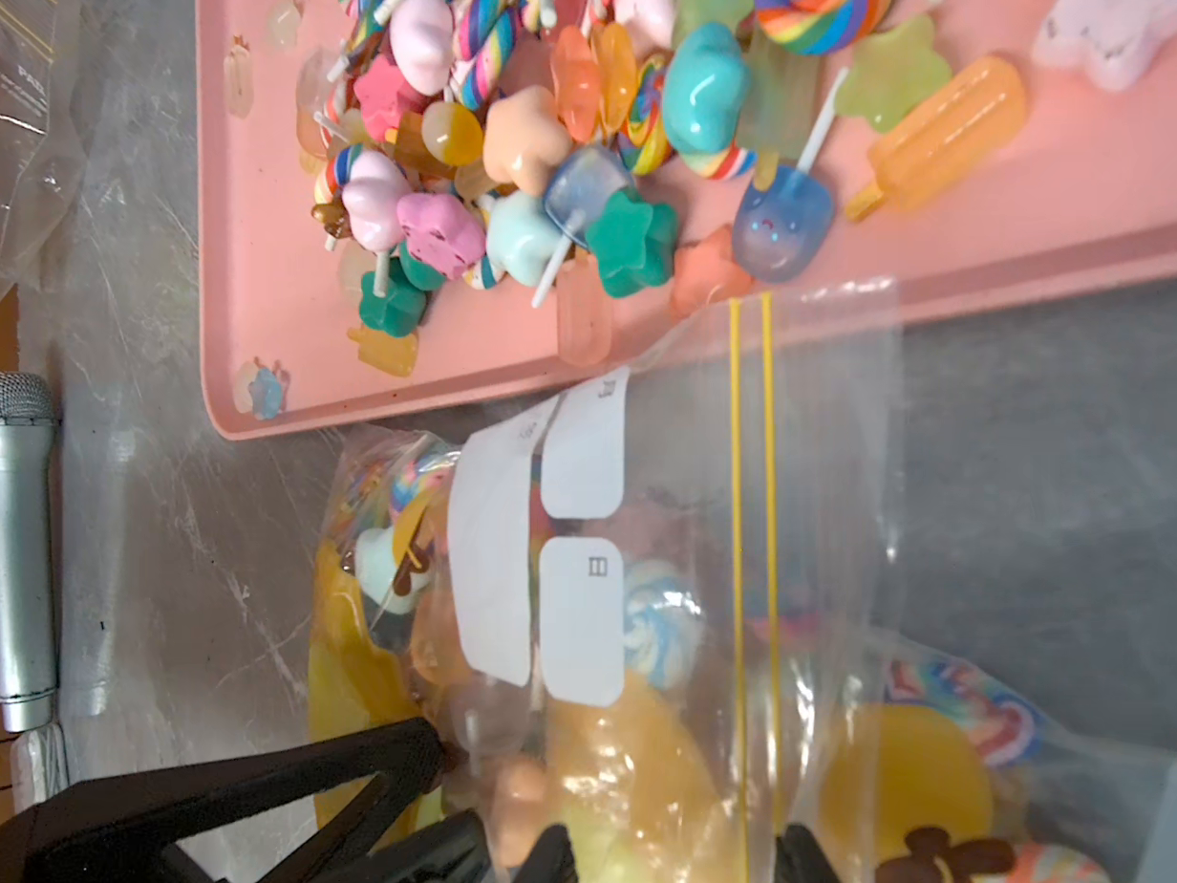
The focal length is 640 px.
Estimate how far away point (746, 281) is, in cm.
14.9
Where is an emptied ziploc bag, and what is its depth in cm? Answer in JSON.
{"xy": [608, 586], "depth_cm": 12.6}
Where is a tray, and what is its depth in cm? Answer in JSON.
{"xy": [1143, 183], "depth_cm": 11.0}
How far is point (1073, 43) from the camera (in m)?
0.106
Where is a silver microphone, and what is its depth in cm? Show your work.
Pixel: (9, 410)
Edge pixels: (2, 372), (49, 721)
Apparent span = sqrt((49 - 2)^2 + (721 - 372)^2) = 352 px
Actual span ≈ 23.2 cm
Depth = focal length * actual span / apparent span = 640 * 23.2 / 352 = 42.2 cm
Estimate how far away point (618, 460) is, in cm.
12.4
